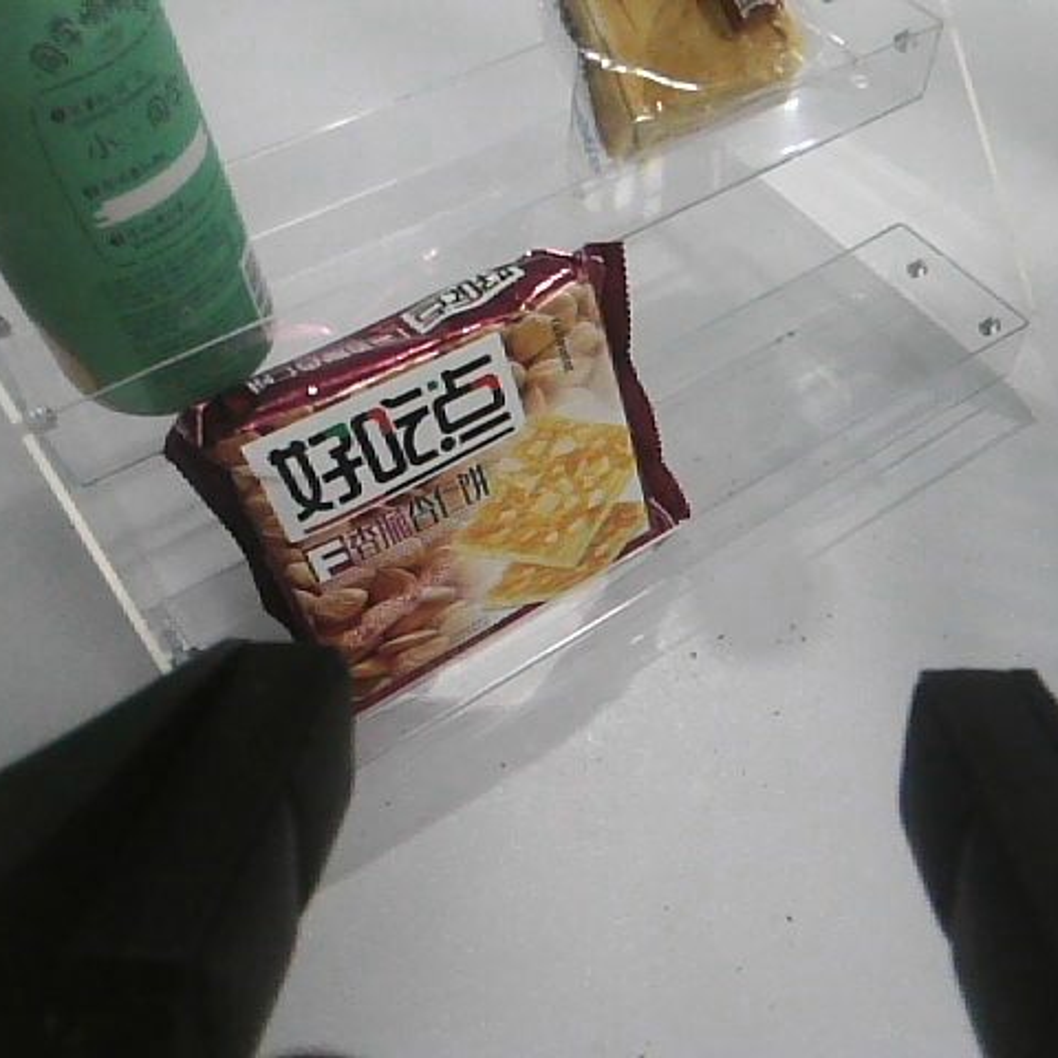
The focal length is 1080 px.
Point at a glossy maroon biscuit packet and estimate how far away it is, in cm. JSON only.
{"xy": [419, 479], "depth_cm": 32.7}
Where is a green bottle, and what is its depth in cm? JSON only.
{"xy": [78, 155], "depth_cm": 26.0}
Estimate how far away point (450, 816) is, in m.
0.360
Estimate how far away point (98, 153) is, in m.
0.262
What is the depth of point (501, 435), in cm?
33.7
